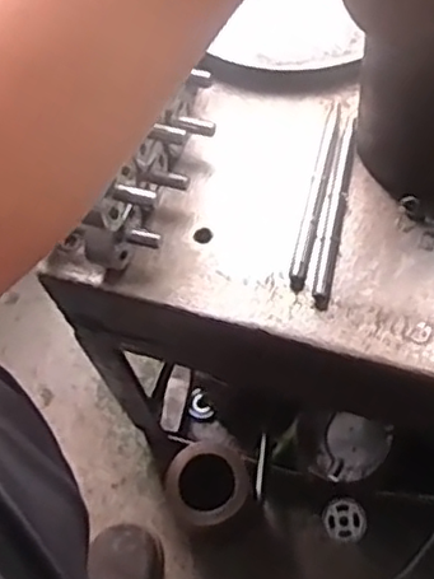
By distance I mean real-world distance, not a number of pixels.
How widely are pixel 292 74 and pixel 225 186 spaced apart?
117mm

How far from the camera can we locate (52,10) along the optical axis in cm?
27.1

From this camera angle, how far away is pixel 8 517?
494mm

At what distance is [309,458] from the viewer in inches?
35.83

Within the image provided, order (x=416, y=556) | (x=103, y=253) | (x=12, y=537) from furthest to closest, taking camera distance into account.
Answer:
1. (x=416, y=556)
2. (x=103, y=253)
3. (x=12, y=537)

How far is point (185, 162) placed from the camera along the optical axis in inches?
24.45

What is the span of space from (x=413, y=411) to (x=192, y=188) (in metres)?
0.444

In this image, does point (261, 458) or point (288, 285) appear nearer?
point (288, 285)

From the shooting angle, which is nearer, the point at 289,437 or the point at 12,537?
the point at 12,537

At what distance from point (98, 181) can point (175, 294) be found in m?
0.258

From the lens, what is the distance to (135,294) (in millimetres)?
572

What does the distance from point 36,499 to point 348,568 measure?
0.479 metres

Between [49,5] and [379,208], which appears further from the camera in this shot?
[379,208]

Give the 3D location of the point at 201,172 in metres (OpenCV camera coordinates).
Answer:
(-0.011, -0.094, 0.617)

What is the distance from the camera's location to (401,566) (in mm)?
861

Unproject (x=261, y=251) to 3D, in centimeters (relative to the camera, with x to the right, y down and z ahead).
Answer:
(3.5, -2.9, 57.4)

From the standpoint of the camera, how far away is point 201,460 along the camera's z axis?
2.682 ft

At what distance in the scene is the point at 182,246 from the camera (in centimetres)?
58.7

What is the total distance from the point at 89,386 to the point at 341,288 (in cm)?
53.3

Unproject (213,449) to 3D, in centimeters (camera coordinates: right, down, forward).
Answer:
(-0.2, 17.2, 81.8)

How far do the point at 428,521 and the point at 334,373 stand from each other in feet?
0.671

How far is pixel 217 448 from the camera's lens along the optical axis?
820 millimetres

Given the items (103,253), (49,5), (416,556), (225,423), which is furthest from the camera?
(225,423)
